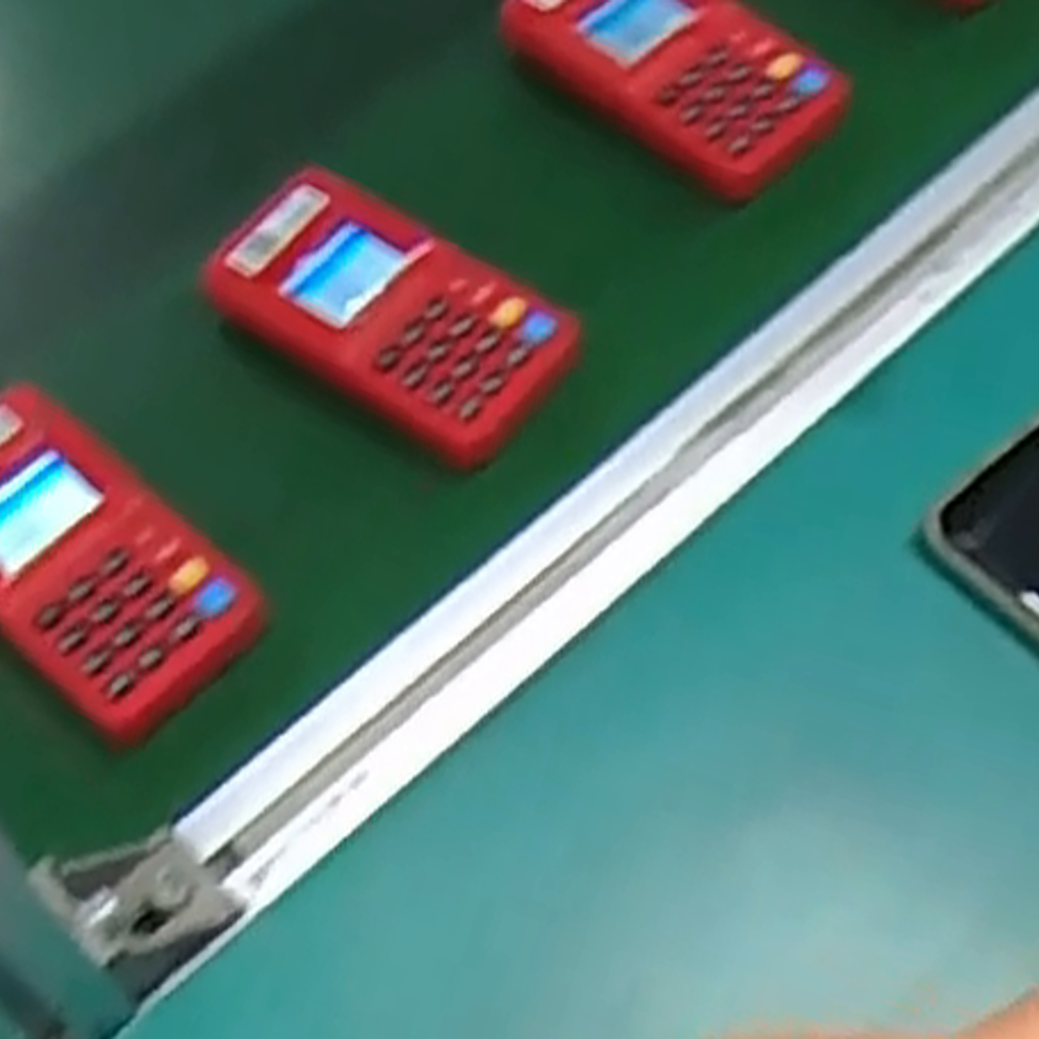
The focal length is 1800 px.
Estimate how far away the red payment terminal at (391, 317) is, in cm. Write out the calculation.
Endpoints: (249, 215), (537, 404)
Physical size ≈ 11.6 cm
Size in the image = √((537 - 249)² + (404 - 215)²) = 344 px
Depth = focal length × physical size / size in the image = 1800 × 11.6 / 344 = 60.7 cm
